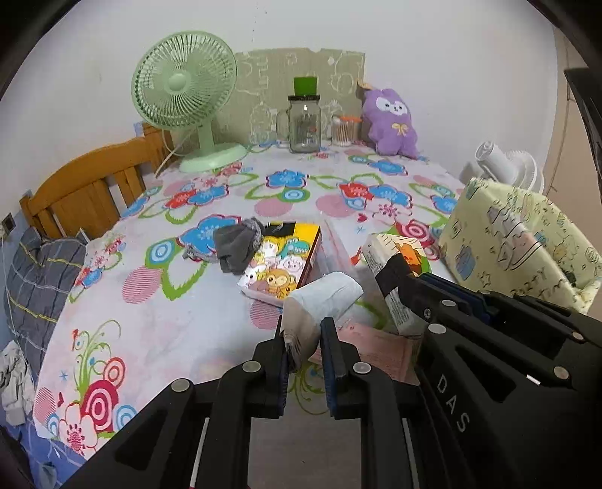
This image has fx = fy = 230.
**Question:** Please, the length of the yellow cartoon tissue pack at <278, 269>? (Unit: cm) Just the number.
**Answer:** 7.7

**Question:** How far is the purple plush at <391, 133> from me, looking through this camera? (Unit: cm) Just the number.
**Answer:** 47.1

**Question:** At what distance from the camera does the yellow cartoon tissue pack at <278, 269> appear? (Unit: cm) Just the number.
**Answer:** 18.5

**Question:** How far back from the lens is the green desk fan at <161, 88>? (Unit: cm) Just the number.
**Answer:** 27.2

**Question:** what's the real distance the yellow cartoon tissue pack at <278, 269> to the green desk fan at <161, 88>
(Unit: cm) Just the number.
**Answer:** 41.1

